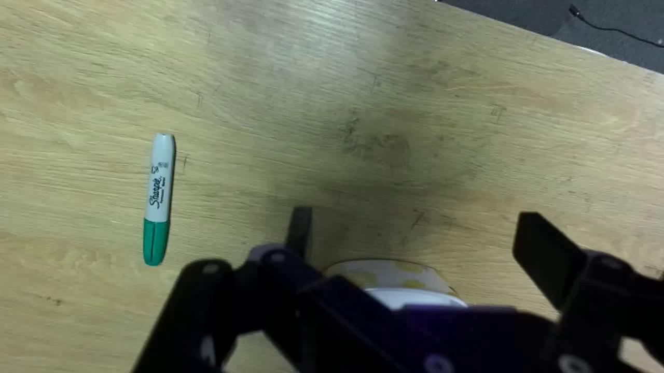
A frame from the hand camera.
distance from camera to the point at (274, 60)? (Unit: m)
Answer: 0.343
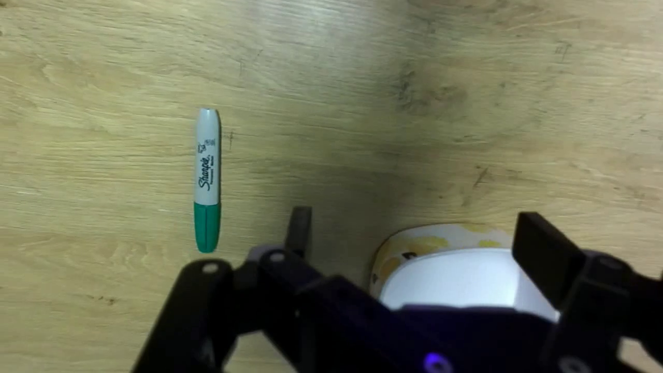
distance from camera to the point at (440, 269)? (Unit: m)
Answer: 0.335
